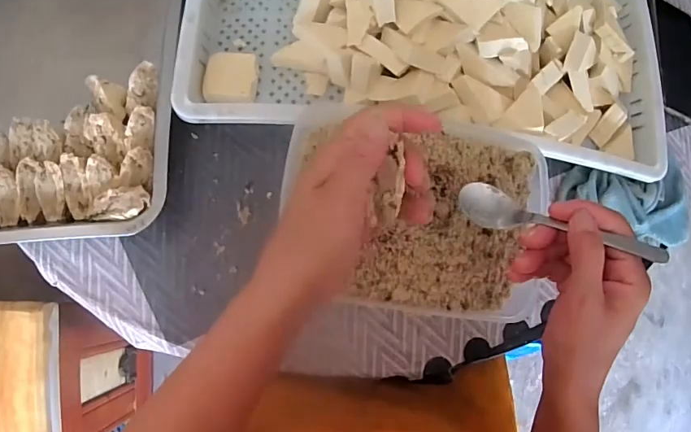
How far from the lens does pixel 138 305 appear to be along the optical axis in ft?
1.365

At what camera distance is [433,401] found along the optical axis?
0.417m

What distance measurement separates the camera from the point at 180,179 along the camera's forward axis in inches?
17.13

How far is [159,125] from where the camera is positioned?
396mm

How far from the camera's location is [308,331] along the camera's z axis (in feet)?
1.404

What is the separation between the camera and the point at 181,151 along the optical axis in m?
0.440

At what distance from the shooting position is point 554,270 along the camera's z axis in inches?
12.74

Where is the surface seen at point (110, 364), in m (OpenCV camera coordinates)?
(-0.438, 0.258, 0.825)

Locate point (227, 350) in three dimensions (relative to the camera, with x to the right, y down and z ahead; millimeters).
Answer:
(-68, 76, 276)

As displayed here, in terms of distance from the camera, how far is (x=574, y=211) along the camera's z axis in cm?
28.5

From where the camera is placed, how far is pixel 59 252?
0.414m
